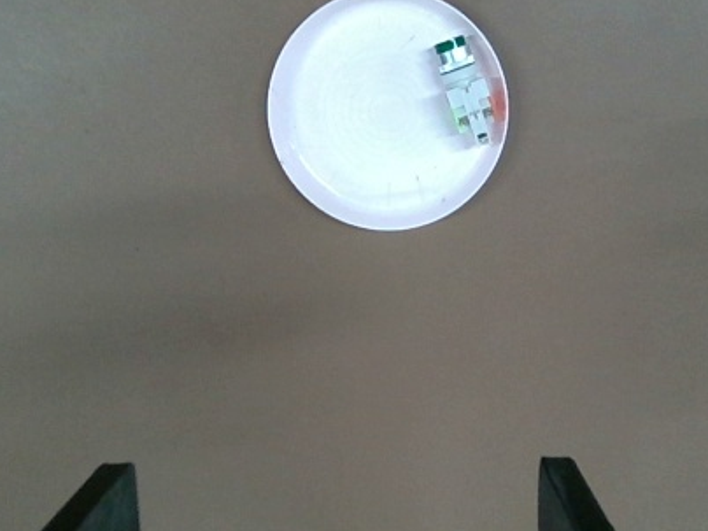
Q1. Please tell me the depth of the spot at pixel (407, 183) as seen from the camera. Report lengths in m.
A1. 0.543 m.

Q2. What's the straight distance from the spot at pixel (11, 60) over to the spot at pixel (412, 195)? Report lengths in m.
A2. 0.336 m.

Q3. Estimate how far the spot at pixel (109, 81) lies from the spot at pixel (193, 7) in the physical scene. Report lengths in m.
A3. 0.090 m.

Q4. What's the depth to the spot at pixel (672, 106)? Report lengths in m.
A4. 0.509 m.

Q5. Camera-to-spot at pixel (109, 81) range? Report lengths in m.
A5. 0.536 m.

